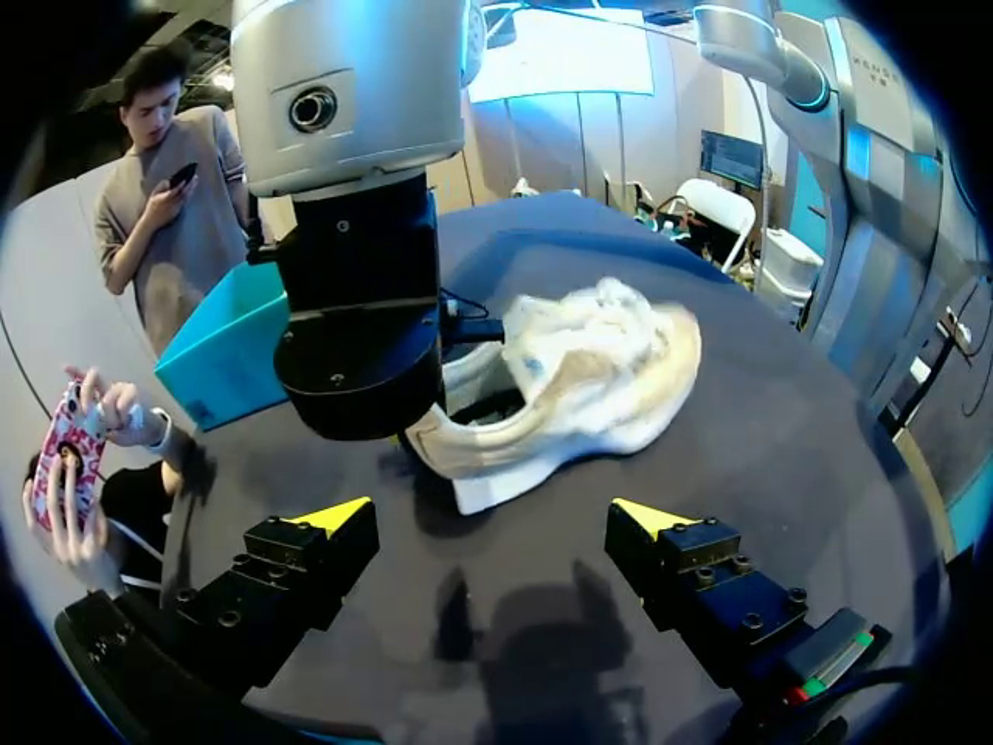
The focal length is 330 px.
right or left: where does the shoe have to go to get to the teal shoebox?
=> left
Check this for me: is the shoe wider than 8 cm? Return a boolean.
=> true
